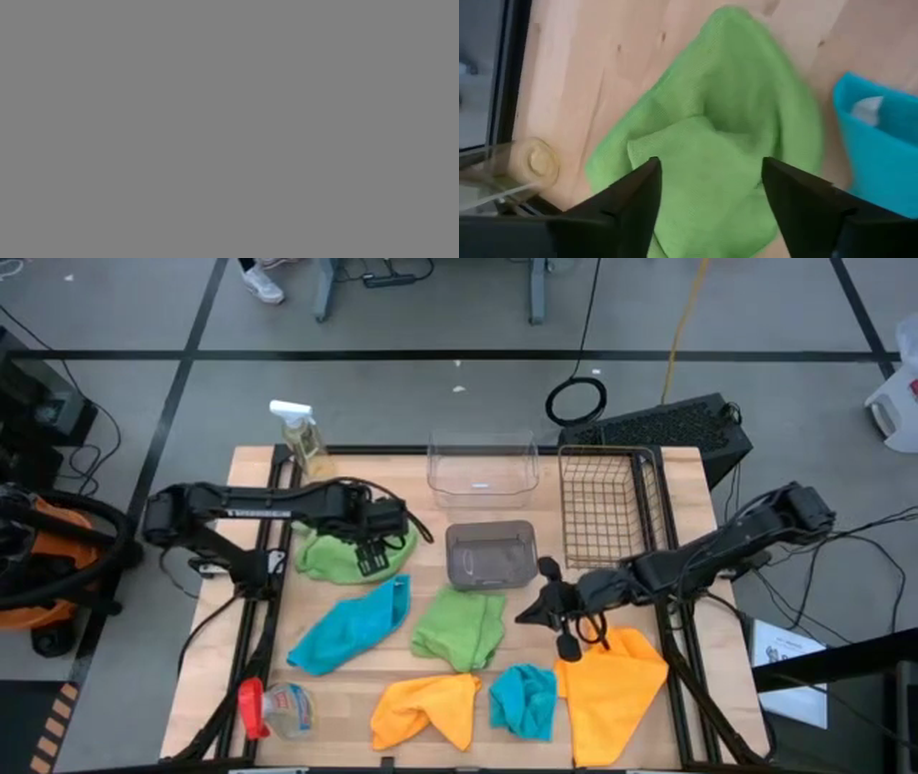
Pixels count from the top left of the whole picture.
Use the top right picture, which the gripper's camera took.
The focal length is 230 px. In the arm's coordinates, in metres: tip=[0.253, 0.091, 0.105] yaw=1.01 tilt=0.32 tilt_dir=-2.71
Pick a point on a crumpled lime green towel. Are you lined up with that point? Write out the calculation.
Crumpled lime green towel: pixel (710, 144)
Spot straight below the gripper: (731, 138)
Error right in the image: about -0.017 m
Error up in the image: about -0.006 m
Image right, in the arm's axes = (cos(yaw), sin(yaw)) = (cos(1.01), sin(1.01)) = (0.532, 0.847)
Image up, in the arm's axes = (-sin(yaw), cos(yaw)) = (-0.847, 0.532)
Move = error right * image right + error up * image up = -0.017 * (0.532, 0.847) + (-0.006) * (-0.847, 0.532) = (-0.004, -0.018) m
New position = tip + move = (0.253, 0.091) + (-0.004, -0.018) = (0.249, 0.073) m
Distance to move = sqrt((-0.004)^2 + (-0.018)^2) = 0.018 m
Lined up (within 0.02 m)? 0.018 < 0.02, so yes
